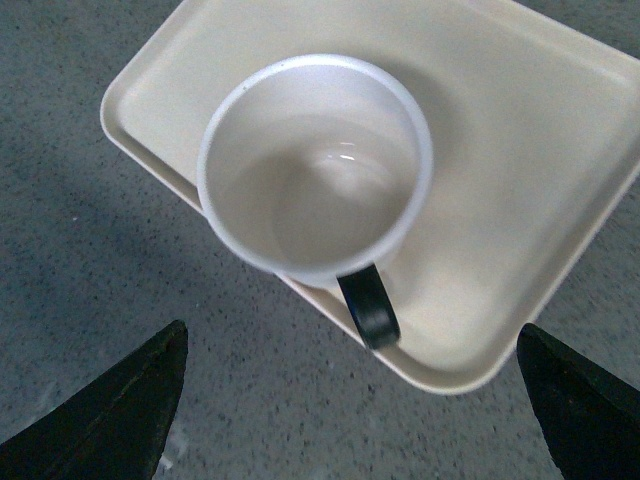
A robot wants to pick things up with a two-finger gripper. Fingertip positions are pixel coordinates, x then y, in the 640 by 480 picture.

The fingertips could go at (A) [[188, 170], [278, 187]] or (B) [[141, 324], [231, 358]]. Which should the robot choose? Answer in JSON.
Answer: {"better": "A", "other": "misses"}

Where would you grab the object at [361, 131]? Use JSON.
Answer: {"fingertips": [[273, 319], [294, 223]]}

